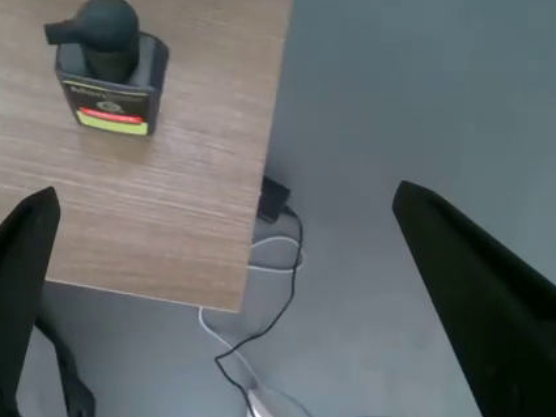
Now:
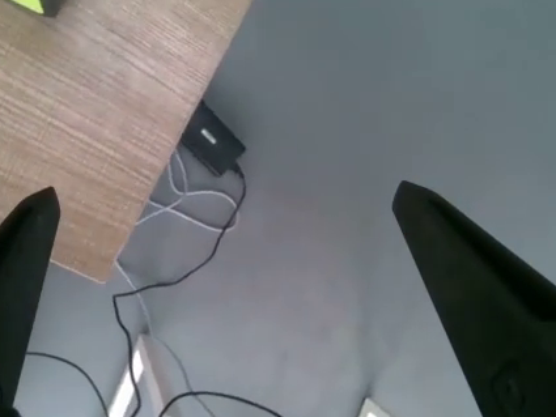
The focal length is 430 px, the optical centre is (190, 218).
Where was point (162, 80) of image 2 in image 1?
[235, 151]
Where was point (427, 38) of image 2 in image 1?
[417, 41]
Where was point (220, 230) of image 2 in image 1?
[291, 271]
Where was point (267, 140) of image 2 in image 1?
[306, 176]
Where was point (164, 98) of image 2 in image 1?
[240, 163]
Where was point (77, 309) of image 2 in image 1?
[185, 381]
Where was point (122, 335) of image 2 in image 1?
[237, 392]
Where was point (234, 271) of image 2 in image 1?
[318, 303]
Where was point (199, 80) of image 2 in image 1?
[260, 143]
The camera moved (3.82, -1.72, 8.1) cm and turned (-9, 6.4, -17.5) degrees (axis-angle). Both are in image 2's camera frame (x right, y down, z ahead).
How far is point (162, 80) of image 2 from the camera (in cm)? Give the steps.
Same point in image 1: (235, 151)
Lens distortion: small
Corrected for the turn = (235, 151) rotated by (9, -6.4, 17.5) degrees = (217, 91)
Parallax in x = 217 - 162 = 55 px
Pixels from centre = 217 - 190 = 27 px
Depth = (focal length * move right - pixels from centre * move ahead) / parallax = (430 * 3.82 - 27 * 8.1) / 55 = (1642.6 - 218.7) / 55 = 1423.9 / 55 = 25.9 cm
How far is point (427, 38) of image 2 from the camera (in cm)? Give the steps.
Same point in image 1: (417, 41)
Lens distortion: small
Corrected for the turn = (417, 41) rotated by (9, -6.4, 17.5) degrees = (424, 43)
Parallax in y = 43 - 38 = 5 px, too small to triangulate
Depth ~ 111.5 cm
